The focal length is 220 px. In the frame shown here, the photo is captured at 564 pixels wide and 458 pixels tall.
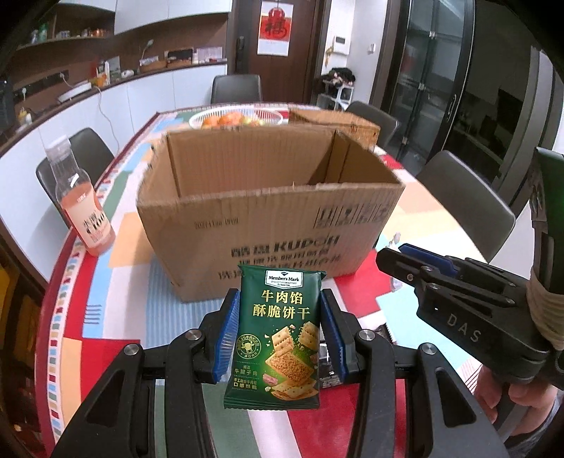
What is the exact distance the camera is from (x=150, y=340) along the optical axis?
0.648ft

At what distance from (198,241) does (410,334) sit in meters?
0.273

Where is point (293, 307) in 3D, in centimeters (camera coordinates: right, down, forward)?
(0.7, 3.5, 11.1)

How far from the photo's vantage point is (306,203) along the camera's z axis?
0.528ft

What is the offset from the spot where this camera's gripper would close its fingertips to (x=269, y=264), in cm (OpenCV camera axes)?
(-0.9, -1.1, 8.1)

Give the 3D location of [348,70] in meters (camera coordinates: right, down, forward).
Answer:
(0.709, -1.750, 1.652)

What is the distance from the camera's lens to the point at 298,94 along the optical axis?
2.093 metres

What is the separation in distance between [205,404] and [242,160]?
29.2cm

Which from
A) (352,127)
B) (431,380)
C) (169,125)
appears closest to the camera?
(431,380)

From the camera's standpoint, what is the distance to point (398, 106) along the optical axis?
139.6cm

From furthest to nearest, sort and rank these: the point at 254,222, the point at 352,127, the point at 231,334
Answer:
the point at 352,127, the point at 254,222, the point at 231,334

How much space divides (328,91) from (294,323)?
240.0cm

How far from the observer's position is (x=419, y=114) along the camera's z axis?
3.954 feet

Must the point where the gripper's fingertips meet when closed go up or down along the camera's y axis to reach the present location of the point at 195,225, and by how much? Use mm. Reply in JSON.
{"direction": "up", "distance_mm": 45}

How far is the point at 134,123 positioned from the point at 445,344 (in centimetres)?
228.9

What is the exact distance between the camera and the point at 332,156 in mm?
296

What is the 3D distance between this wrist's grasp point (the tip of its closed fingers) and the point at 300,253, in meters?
0.086

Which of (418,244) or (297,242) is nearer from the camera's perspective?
(297,242)

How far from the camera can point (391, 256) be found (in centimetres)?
15.0

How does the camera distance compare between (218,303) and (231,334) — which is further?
(218,303)

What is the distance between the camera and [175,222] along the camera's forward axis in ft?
0.467

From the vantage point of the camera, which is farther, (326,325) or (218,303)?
(218,303)

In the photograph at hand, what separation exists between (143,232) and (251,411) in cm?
30.3

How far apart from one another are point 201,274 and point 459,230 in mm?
549

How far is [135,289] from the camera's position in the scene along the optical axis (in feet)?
0.779

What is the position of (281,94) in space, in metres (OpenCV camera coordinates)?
(0.027, -1.638, 2.057)

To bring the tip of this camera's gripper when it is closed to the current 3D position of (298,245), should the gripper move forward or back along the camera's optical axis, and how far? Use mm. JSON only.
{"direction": "forward", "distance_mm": 69}
